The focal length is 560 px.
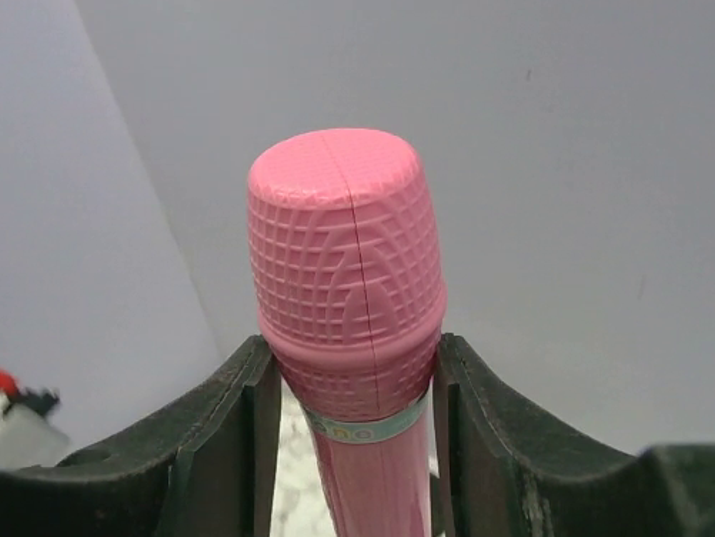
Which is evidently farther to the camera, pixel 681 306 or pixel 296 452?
pixel 296 452

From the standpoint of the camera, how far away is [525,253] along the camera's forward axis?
49.6 centimetres

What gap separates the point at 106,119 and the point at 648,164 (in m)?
0.66

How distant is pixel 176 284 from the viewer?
885 millimetres

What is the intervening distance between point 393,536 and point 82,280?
27.98 inches

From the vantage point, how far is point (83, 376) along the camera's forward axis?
78.8cm

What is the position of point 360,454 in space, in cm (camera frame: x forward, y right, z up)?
(14.0, 0.1, -4.7)

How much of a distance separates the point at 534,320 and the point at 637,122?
21.1cm

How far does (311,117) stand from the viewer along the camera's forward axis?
0.57 m

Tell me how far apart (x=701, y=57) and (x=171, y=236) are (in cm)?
72.7

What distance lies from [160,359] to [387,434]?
817 millimetres

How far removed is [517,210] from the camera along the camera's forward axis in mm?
479

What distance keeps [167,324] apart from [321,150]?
0.83 m

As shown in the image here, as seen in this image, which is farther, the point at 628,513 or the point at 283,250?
the point at 283,250

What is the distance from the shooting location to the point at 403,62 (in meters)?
0.47

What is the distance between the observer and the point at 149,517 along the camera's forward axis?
6.2 cm

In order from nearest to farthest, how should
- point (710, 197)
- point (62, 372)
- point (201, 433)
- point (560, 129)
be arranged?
point (201, 433), point (710, 197), point (560, 129), point (62, 372)

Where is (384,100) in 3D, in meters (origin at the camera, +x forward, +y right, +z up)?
(0.506, 0.025, 0.151)

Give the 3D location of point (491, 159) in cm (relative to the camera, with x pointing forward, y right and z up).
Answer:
(46.9, 11.3, 9.2)

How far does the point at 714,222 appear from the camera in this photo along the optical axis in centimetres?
38.4

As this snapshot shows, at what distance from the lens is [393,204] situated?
104 mm

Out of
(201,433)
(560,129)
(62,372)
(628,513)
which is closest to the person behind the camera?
(628,513)

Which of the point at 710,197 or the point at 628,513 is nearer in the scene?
the point at 628,513
